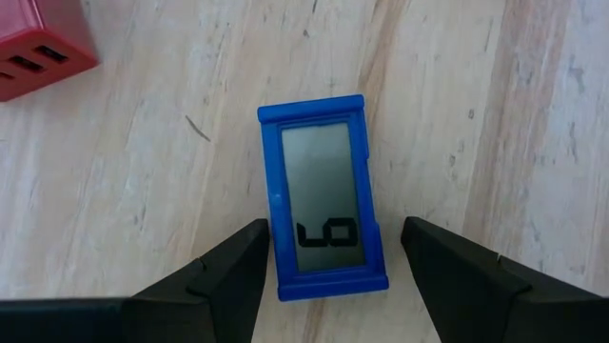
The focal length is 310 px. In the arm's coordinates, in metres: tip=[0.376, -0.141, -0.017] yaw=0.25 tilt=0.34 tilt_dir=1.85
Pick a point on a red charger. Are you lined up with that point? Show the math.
Red charger: pixel (48, 48)
Where the gripper would land: (335, 228)
Gap right in the image ~ -0.090 m
Gap up in the image ~ 0.059 m
Image right, in the arm's axes = (cos(yaw), sin(yaw)) = (cos(0.25), sin(0.25)) = (0.969, 0.247)
Image up, in the arm's axes = (-sin(yaw), cos(yaw)) = (-0.247, 0.969)
Move = gap right * image right + gap up * image up = -0.090 * (0.969, 0.247) + 0.059 * (-0.247, 0.969) = (-0.102, 0.035) m
New position = tip + move = (0.376, -0.141) + (-0.102, 0.035) = (0.274, -0.106) m
Length of the move = sqrt((-0.102)**2 + 0.035**2) = 0.108 m
Lined up (within 0.02 m)? 0.108 >= 0.02, so no
